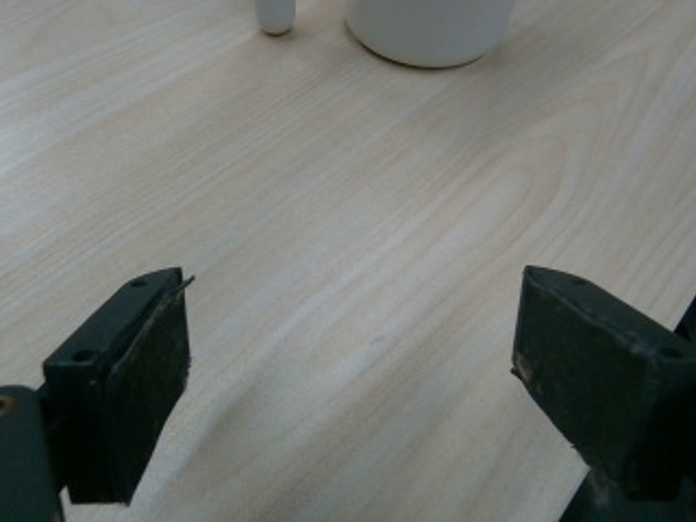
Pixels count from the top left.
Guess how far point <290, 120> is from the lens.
18cm.
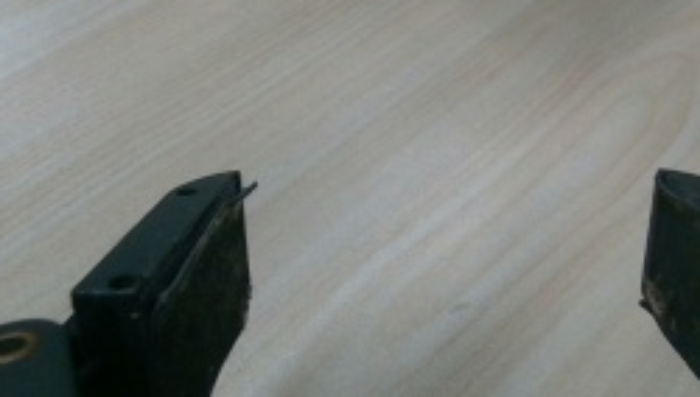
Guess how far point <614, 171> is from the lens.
16cm.
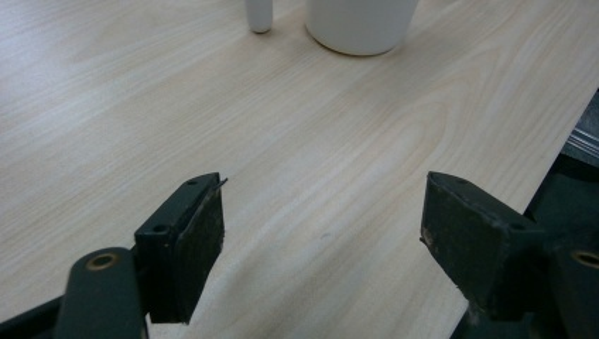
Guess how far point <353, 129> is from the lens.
17cm.
